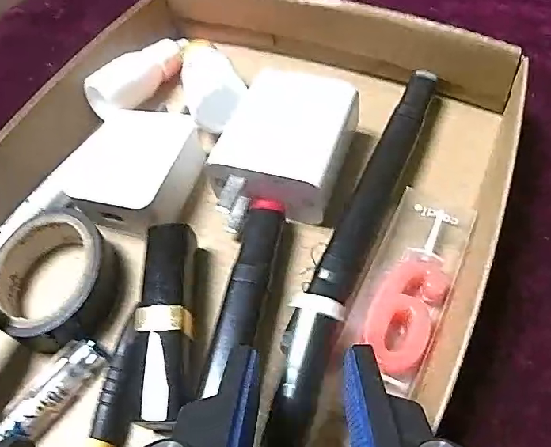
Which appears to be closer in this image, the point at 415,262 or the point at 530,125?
the point at 415,262

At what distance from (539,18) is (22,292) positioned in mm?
325

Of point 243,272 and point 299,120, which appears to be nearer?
point 243,272

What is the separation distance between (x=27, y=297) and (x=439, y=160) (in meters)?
0.188

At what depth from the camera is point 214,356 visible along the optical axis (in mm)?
152

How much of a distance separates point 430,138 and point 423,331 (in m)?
0.095

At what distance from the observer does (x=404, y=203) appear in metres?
0.177

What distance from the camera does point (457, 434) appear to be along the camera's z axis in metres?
0.141

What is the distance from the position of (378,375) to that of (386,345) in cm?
5.1

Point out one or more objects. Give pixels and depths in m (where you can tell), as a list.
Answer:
- white band [316,304]
- tray [497,189]: 0.156 m

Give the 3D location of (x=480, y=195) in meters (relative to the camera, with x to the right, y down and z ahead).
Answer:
(0.082, -0.012, 0.183)

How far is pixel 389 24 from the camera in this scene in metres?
0.209

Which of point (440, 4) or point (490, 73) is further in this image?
point (440, 4)

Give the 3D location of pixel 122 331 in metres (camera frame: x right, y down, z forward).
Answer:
(-0.055, 0.038, 0.164)

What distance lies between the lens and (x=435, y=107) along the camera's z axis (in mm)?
218

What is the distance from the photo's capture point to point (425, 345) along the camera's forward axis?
149mm

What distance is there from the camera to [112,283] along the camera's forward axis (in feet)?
0.594

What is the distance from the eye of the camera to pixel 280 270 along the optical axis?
181mm
